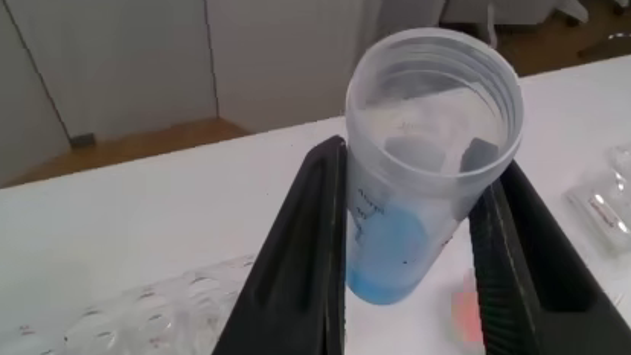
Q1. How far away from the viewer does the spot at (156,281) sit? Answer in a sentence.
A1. The camera depth at the spot at (156,281) is 42.4 cm.

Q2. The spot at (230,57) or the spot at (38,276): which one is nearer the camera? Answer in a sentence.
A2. For the spot at (230,57) versus the spot at (38,276), closer to the camera is the spot at (38,276).

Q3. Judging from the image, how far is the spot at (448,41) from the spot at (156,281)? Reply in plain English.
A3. Straight-line distance, the spot at (448,41) to the spot at (156,281): 37.9 cm.

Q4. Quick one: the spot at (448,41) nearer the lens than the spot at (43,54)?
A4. yes

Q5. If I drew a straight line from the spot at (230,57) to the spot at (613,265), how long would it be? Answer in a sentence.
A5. As the crow flies, the spot at (230,57) to the spot at (613,265) is 105.2 cm.

